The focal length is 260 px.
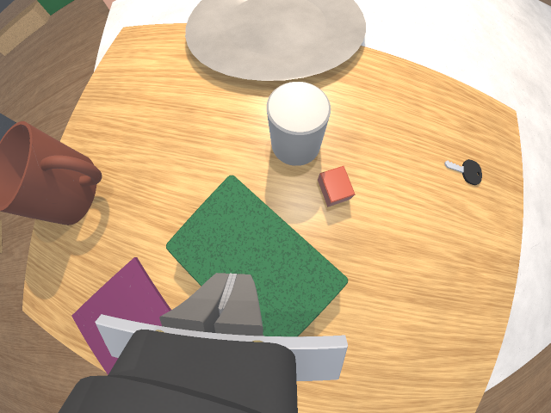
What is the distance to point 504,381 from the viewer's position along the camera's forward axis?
76.5 cm

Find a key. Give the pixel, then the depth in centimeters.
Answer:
(467, 170), 20.7 centimeters

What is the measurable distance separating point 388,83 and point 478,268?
0.20 meters

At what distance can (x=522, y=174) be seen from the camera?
0.676 ft

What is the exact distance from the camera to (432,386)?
0.573 ft

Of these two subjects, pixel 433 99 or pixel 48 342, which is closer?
pixel 433 99

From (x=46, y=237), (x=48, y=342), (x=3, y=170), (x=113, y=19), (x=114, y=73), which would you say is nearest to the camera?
(x=3, y=170)

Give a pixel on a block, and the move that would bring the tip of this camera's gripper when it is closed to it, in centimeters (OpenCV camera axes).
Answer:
[336, 186], offset (6.6, -5.3, 6.1)

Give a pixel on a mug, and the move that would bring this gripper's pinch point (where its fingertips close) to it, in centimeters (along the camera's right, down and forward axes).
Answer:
(42,183), offset (-16.3, -5.6, 2.0)

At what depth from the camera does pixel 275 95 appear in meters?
0.16

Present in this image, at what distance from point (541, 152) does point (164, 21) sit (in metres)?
0.52

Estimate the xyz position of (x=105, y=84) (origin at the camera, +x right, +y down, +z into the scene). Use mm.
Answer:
(-203, -145, 247)

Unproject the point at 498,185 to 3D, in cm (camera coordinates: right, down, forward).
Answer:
(23.1, -2.2, 20.6)

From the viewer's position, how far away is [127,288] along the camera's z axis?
7.84 inches

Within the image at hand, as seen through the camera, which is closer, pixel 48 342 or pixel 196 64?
pixel 196 64

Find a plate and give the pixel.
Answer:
[275, 36]

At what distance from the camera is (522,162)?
209 mm

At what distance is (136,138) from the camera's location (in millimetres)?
230

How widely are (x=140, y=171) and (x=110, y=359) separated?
183mm

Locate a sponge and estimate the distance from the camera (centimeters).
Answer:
[261, 253], 17.5 centimeters

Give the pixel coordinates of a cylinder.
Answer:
(297, 121)

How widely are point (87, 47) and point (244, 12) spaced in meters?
1.77

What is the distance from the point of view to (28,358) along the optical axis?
87.8 centimetres
